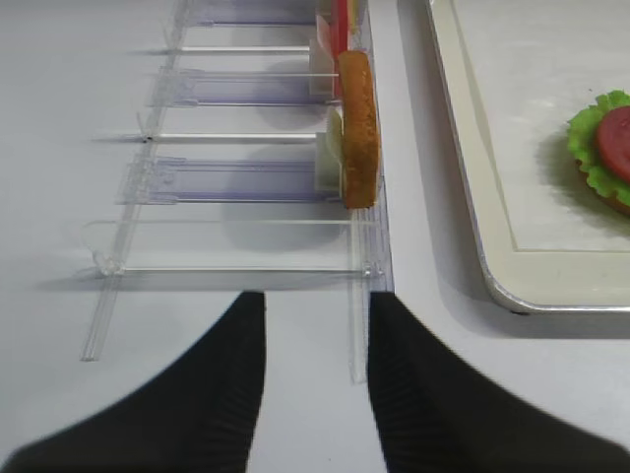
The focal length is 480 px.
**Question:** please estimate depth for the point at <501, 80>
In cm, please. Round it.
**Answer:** It's 41 centimeters away.

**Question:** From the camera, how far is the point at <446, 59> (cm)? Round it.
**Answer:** Close to 43 centimeters.

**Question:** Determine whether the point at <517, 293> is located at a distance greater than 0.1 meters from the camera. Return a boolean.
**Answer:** true

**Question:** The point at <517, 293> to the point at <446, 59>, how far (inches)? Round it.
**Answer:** Straight line: 9 inches.

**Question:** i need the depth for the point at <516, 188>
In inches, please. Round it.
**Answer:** Depth: 14 inches.

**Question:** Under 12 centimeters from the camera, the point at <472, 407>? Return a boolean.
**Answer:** true

